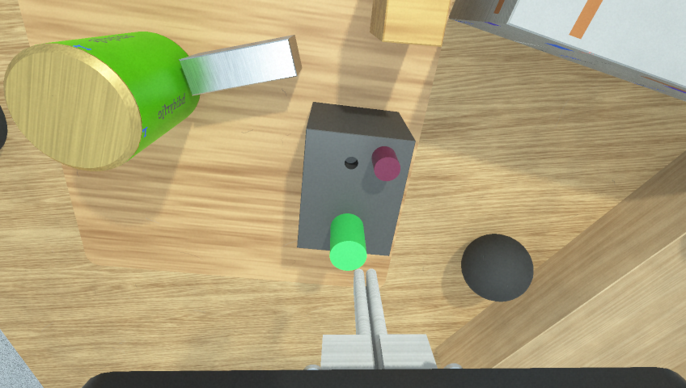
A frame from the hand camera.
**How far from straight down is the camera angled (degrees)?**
28

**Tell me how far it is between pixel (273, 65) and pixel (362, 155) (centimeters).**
9.1

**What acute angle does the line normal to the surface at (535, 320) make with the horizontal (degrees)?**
0

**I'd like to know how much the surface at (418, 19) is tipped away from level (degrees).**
0

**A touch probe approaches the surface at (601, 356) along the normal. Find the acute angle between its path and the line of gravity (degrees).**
0

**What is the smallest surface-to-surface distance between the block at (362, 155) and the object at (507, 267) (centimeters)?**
9.3

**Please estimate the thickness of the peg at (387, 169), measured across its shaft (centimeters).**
1.7

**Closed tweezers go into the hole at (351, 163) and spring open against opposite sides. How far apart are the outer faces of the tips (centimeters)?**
1.0

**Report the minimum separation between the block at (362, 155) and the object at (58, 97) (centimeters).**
9.4

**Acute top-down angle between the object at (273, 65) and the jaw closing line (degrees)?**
10

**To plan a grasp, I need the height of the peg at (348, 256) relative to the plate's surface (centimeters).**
3.6

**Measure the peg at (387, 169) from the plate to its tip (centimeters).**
2.0

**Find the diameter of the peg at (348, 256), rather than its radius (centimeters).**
2.6

